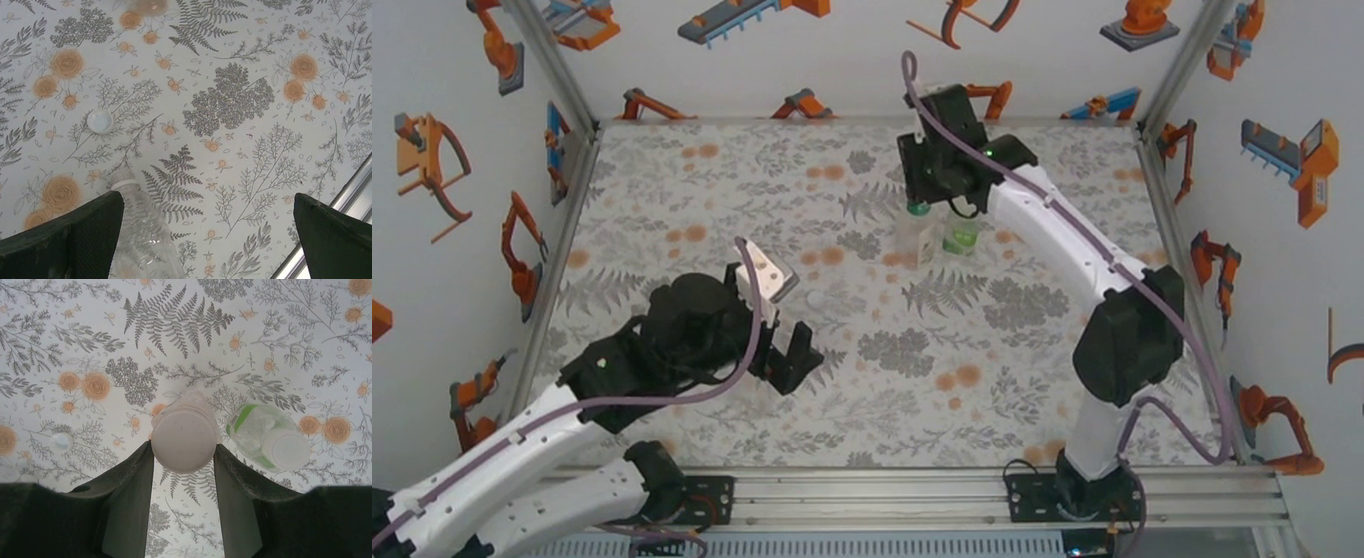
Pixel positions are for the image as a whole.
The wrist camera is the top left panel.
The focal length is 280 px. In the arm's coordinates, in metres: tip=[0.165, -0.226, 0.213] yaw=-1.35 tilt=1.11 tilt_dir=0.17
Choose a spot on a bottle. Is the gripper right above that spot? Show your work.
Bottle: at (146, 255)
Going straight down, the gripper lands at: (192, 216)
Offset right in the picture ≈ -0.052 m
Offset up in the picture ≈ -0.047 m
Picture right, in the arm's axes = (cos(yaw), sin(yaw)) = (cos(-1.35), sin(-1.35)) = (0.219, -0.976)
Picture up, in the arm's axes = (-sin(yaw), cos(yaw)) = (0.976, 0.219)
Move = offset right · picture right + offset up · picture up = -0.052 · (0.219, -0.976) + (-0.047) · (0.976, 0.219) = (-0.057, 0.040) m
Goal = tip + move = (0.165, -0.226) + (-0.057, 0.040) = (0.108, -0.186) m
Length of the move = √((-0.057)² + 0.040²) = 0.070 m
Lined up (within 0.02 m)? 0.070 ≥ 0.02, so no
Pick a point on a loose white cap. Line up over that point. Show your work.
Loose white cap: at (100, 121)
Going straight down, the gripper lands at: (192, 216)
Offset right in the picture ≈ -0.119 m
Offset up in the picture ≈ 0.117 m
Picture right, in the arm's axes = (cos(yaw), sin(yaw)) = (cos(-1.35), sin(-1.35)) = (0.219, -0.976)
Picture up, in the arm's axes = (-sin(yaw), cos(yaw)) = (0.976, 0.219)
Move = offset right · picture right + offset up · picture up = -0.119 · (0.219, -0.976) + 0.117 · (0.976, 0.219) = (0.088, 0.142) m
Goal = tip + move = (0.165, -0.226) + (0.088, 0.142) = (0.253, -0.084) m
Length of the move = √(0.088² + 0.142²) = 0.167 m
Lined up before moving (within 0.02 m)? 0.167 ≥ 0.02, so no
